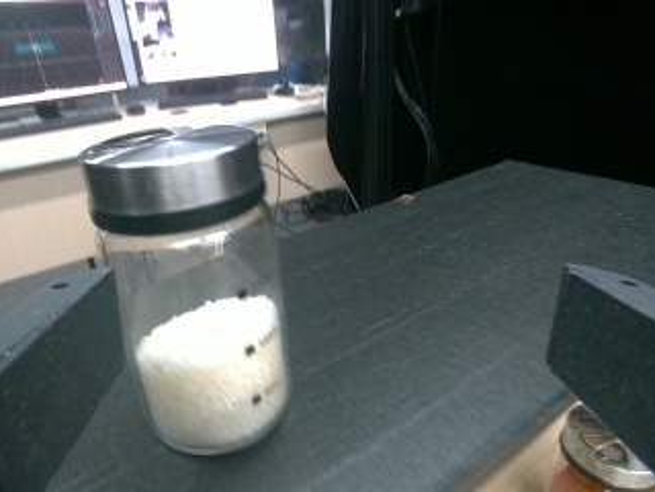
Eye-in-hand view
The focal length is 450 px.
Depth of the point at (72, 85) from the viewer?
1551 millimetres
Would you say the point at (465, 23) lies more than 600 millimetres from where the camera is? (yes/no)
Yes
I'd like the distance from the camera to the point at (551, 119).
1110 millimetres
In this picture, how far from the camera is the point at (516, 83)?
1159 millimetres
